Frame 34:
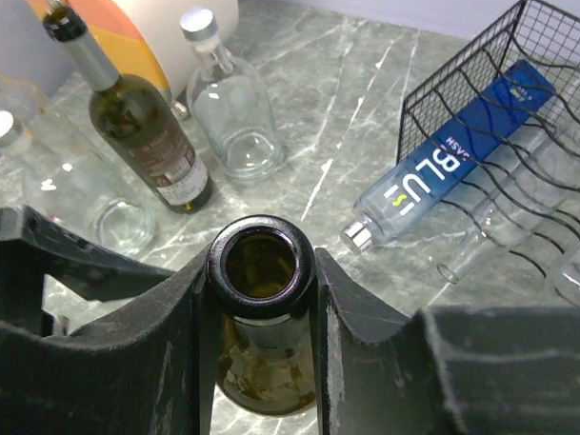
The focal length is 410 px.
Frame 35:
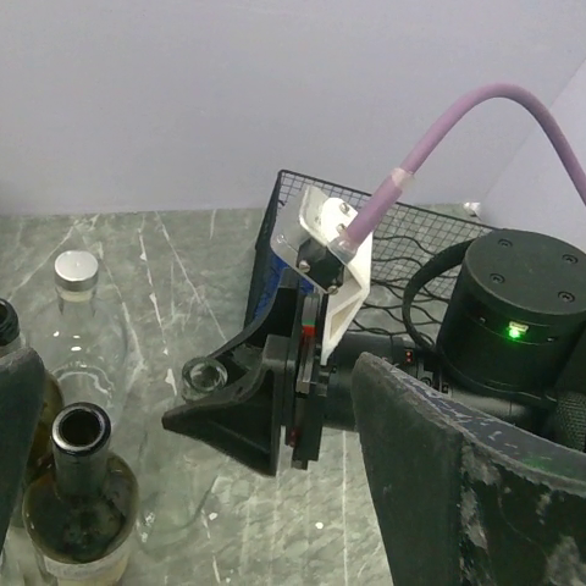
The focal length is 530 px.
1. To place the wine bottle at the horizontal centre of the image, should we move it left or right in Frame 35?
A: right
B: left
A
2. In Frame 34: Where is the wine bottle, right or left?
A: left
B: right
A
